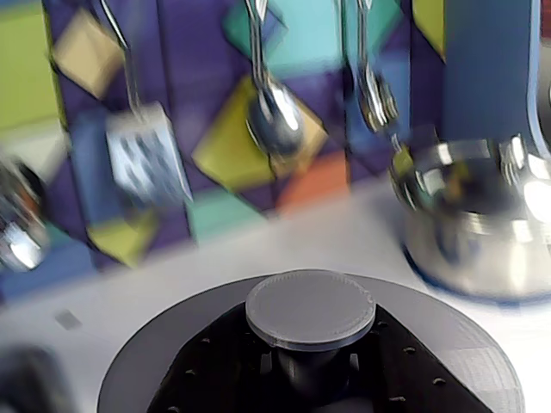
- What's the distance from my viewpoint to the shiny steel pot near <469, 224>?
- 23.6 centimetres
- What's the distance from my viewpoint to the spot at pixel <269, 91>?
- 30.4 centimetres
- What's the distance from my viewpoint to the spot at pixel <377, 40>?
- 35.1 centimetres
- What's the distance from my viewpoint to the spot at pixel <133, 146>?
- 28.6 centimetres
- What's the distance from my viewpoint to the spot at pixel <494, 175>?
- 26.8 centimetres
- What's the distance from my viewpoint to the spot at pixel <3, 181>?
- 25.7 centimetres
